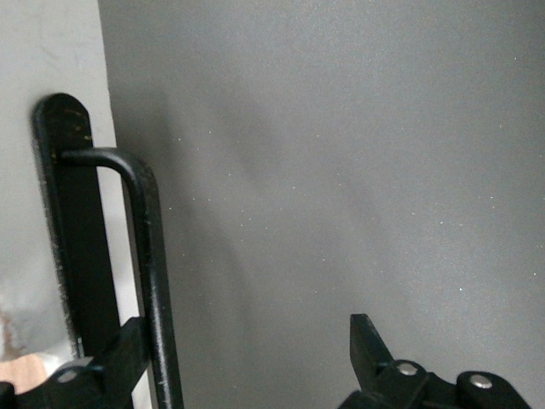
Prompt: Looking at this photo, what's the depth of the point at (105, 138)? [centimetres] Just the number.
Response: 16.3

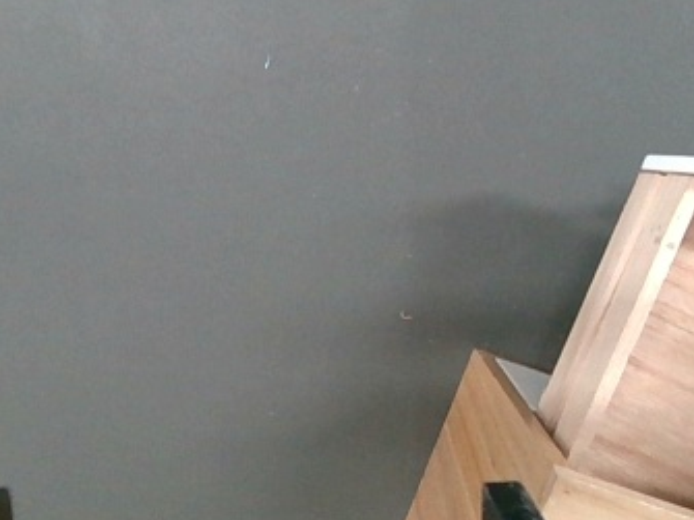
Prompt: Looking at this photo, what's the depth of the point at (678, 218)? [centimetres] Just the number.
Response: 41.4

